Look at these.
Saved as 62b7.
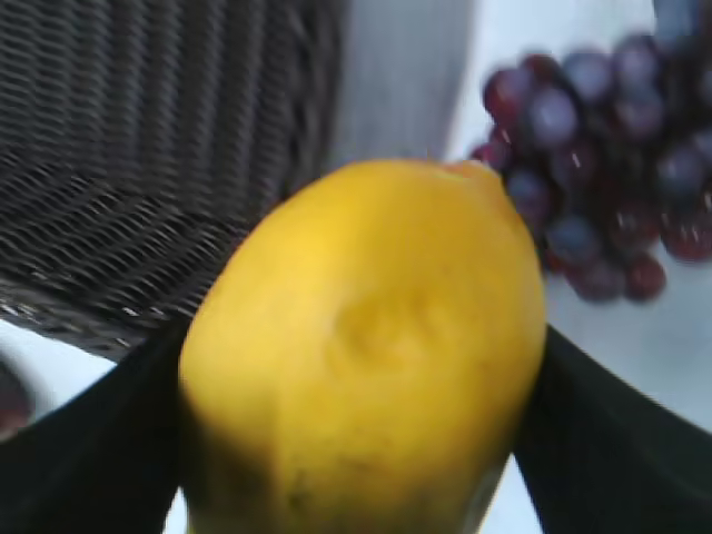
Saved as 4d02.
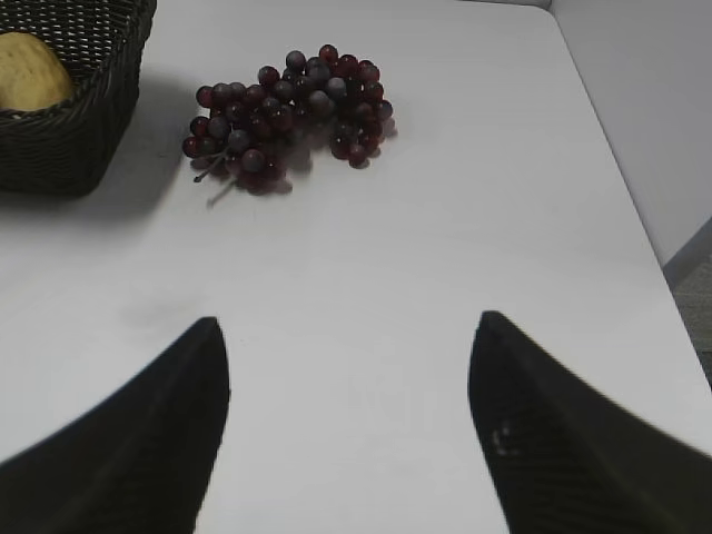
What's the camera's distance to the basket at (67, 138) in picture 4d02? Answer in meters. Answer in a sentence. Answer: The basket at (67, 138) in picture 4d02 lies at roughly 0.366 m from the camera.
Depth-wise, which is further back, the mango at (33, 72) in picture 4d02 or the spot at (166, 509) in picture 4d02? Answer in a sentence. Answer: When the mango at (33, 72) in picture 4d02 and the spot at (166, 509) in picture 4d02 are compared by camera distance, the farther is the mango at (33, 72) in picture 4d02.
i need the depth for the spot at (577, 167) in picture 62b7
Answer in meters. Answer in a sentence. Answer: The scene depth at the spot at (577, 167) in picture 62b7 is 0.203 m.
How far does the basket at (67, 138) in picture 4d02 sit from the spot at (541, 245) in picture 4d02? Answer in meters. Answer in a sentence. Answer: The vector from the spot at (541, 245) in picture 4d02 to the basket at (67, 138) in picture 4d02 has a length of 0.358 m.
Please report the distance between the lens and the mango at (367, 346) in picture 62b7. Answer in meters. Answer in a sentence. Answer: The mango at (367, 346) in picture 62b7 has a depth from the camera of 0.077 m.
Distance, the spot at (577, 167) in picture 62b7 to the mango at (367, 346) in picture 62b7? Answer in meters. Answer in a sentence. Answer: Taking depth into account, the spot at (577, 167) in picture 62b7 and the mango at (367, 346) in picture 62b7 are 0.155 m apart.
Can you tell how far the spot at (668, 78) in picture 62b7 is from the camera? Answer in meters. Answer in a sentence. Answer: Along the camera's viewing axis, the spot at (668, 78) in picture 62b7 is 0.191 m out.
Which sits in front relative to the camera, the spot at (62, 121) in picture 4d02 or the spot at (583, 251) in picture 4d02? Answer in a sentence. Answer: Of the spot at (62, 121) in picture 4d02 and the spot at (583, 251) in picture 4d02, nearest the camera position is the spot at (62, 121) in picture 4d02.
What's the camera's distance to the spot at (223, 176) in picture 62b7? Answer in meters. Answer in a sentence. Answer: Measured from the camera, the spot at (223, 176) in picture 62b7 is 0.281 m away.
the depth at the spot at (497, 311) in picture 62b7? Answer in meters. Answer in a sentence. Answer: The spot at (497, 311) in picture 62b7 is at a depth of 0.085 m.
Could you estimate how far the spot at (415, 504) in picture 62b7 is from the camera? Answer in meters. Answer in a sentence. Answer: From the lens, the spot at (415, 504) in picture 62b7 is about 0.080 m away.
